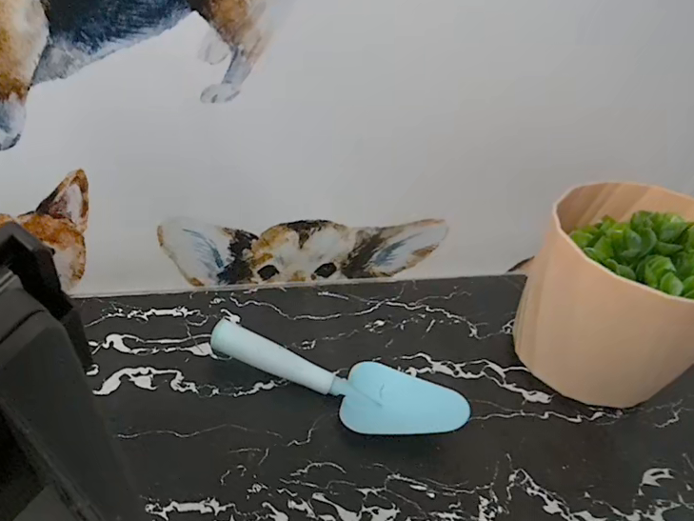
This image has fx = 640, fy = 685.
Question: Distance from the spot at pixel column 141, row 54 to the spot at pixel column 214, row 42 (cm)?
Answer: 5.9

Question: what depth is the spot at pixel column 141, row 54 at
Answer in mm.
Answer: 501

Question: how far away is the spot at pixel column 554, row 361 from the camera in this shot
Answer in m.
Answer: 0.576

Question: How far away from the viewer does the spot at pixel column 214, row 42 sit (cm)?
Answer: 51.7

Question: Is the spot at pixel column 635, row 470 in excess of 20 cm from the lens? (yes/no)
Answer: yes

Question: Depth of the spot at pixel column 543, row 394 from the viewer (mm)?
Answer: 591

